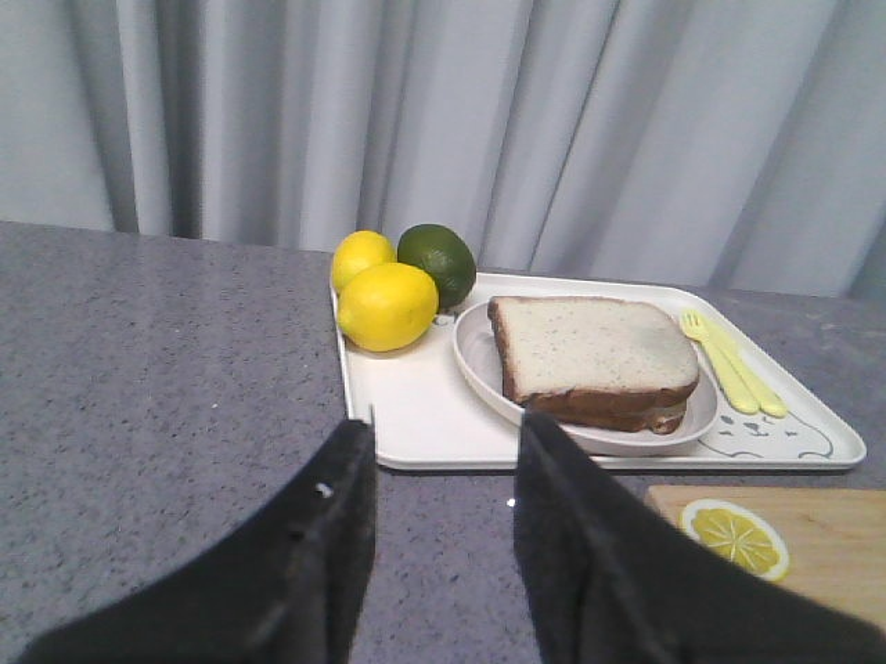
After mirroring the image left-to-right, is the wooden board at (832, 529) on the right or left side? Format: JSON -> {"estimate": "left"}
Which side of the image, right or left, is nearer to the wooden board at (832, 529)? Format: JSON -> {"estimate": "right"}
